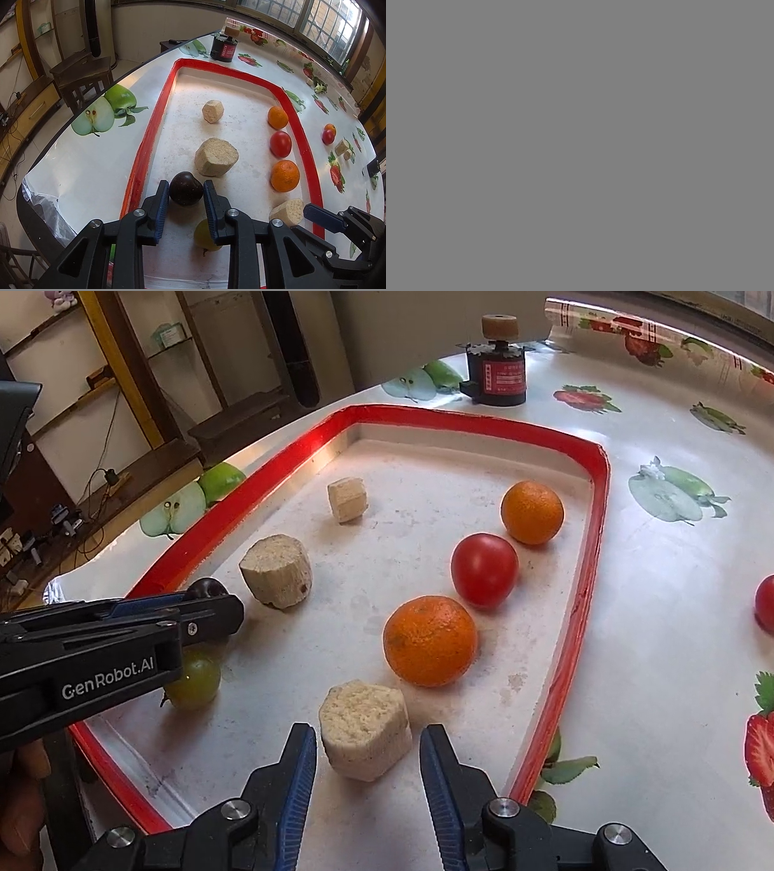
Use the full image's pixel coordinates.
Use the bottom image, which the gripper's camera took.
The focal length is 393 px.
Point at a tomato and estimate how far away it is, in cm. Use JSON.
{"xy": [484, 571], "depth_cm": 15.9}
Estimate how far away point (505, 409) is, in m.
0.308
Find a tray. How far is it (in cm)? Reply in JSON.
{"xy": [582, 592], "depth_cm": 14.9}
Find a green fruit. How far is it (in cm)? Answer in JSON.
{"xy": [192, 681], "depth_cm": 15.6}
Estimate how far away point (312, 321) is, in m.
1.377
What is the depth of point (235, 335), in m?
1.506
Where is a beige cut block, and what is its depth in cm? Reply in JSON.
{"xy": [365, 731], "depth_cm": 11.9}
